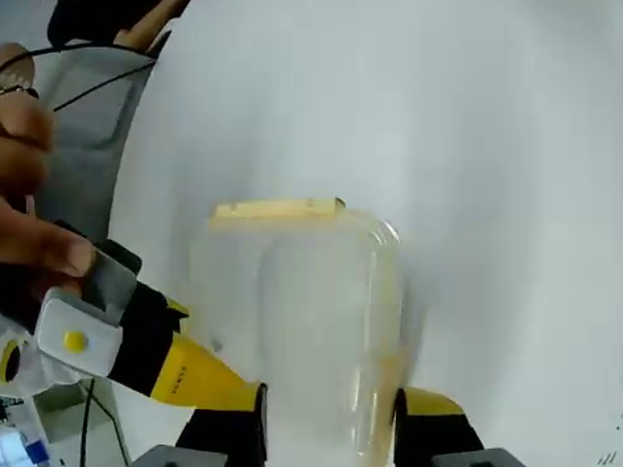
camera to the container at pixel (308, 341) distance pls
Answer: around 0.181 m
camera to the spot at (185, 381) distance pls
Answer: around 0.082 m
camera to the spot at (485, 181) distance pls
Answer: around 0.155 m
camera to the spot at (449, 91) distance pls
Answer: around 0.169 m
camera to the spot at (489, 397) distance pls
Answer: around 0.135 m
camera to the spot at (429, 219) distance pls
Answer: around 0.167 m
